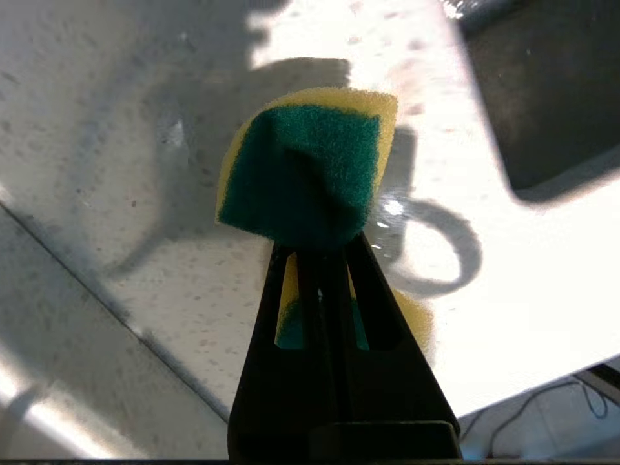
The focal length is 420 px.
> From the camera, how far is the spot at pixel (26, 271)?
Around 13.2 cm.
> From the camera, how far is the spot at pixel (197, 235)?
Around 14.6 cm.
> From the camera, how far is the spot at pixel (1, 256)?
Around 12.5 cm.
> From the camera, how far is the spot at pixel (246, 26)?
Around 11.7 cm.
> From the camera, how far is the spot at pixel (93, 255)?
Around 14.5 cm.
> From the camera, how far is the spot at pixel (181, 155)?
Around 13.2 cm.
